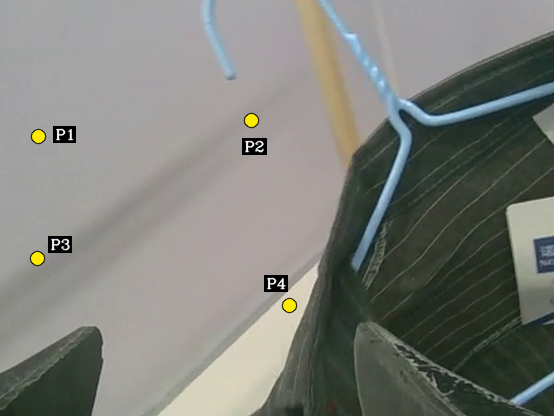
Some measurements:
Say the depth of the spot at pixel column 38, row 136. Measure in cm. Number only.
60.2
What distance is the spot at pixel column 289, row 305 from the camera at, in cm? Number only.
82.3
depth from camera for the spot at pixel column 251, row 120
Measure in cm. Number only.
80.2
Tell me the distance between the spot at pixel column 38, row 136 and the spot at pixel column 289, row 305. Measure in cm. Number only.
43.7
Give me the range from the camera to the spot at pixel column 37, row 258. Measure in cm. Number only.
61.6
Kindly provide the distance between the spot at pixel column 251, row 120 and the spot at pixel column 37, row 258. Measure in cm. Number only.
36.4
